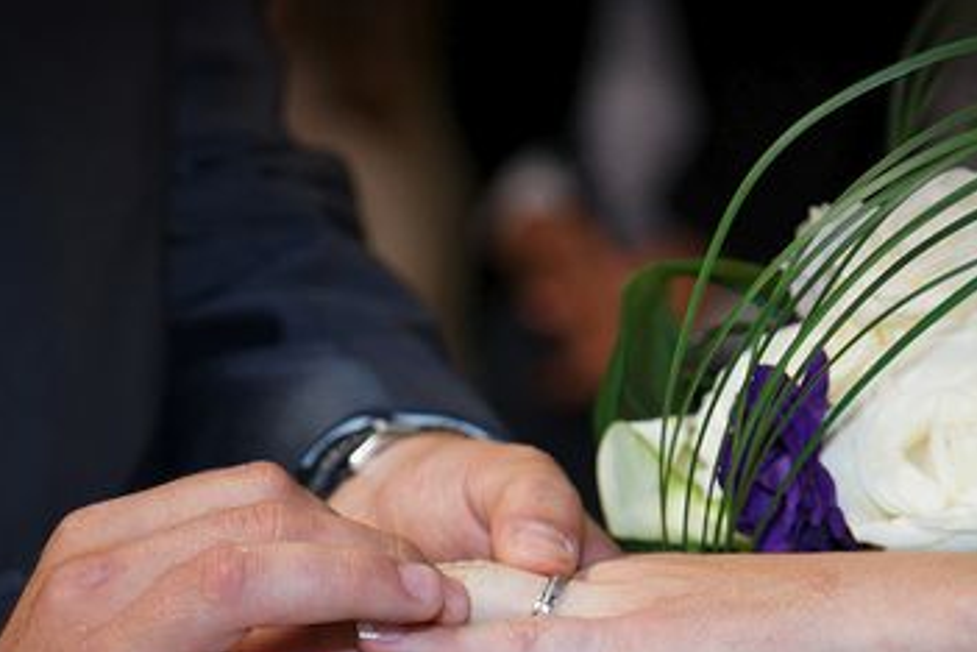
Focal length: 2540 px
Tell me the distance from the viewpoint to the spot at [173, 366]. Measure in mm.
790 millimetres or so.
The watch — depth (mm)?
Close to 737 millimetres.
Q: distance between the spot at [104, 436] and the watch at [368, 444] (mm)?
Approximately 76 millimetres.
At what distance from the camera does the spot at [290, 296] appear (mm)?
It's roughly 786 millimetres from the lens.
